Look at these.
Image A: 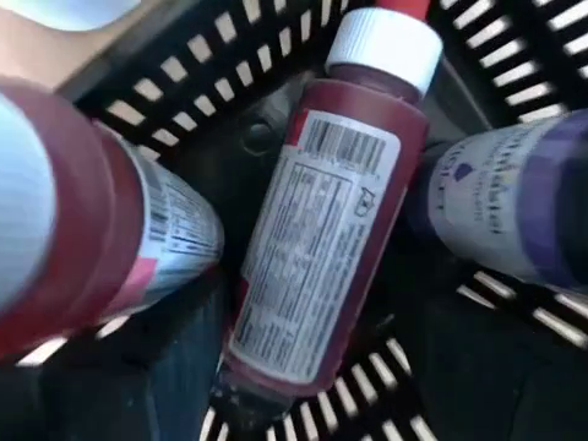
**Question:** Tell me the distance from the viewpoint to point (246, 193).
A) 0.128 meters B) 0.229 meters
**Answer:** A)

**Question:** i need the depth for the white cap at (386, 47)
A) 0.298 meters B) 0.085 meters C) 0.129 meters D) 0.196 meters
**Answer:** B)

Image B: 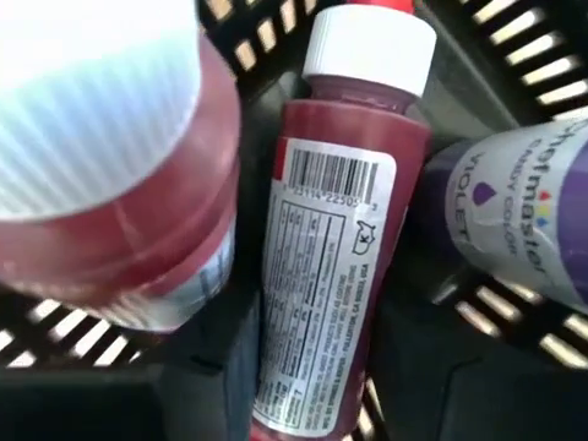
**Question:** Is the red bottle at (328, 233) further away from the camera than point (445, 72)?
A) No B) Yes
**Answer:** A)

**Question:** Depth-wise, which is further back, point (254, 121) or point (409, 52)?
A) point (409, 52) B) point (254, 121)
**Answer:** B)

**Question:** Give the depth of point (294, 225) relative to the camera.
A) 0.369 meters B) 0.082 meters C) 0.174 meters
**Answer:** B)

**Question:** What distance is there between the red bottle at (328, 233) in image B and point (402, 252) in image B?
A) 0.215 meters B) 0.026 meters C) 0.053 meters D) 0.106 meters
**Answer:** C)

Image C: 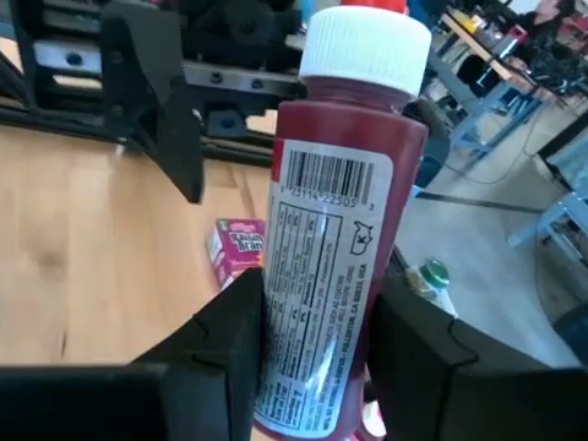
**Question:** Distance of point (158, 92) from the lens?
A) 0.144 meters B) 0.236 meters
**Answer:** A)

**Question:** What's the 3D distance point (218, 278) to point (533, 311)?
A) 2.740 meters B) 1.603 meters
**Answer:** A)

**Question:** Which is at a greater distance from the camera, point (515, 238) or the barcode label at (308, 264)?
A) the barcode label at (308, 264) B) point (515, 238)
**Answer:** B)

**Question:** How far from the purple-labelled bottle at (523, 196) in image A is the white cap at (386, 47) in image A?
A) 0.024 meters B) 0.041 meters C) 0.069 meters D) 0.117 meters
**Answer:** B)

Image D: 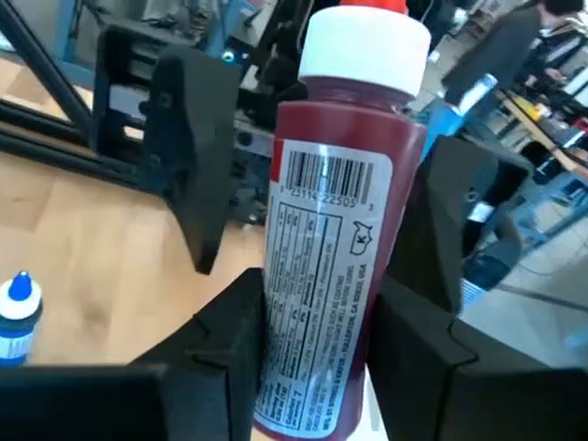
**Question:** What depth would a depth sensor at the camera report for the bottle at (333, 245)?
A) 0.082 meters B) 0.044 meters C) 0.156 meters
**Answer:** A)

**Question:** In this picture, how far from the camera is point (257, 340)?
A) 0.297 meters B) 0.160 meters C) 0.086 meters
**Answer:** C)

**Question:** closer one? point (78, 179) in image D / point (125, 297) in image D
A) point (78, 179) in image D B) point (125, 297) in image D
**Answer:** B)

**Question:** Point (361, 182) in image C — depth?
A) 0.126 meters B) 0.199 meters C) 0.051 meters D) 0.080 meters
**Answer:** D)

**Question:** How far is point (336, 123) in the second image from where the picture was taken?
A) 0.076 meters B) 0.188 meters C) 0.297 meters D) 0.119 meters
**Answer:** A)

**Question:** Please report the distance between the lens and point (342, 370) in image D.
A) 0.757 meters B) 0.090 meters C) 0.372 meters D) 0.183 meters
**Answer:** B)

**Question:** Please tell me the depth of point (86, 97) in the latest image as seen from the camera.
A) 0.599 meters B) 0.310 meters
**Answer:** A)

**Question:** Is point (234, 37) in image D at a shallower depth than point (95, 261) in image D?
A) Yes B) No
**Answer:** B)

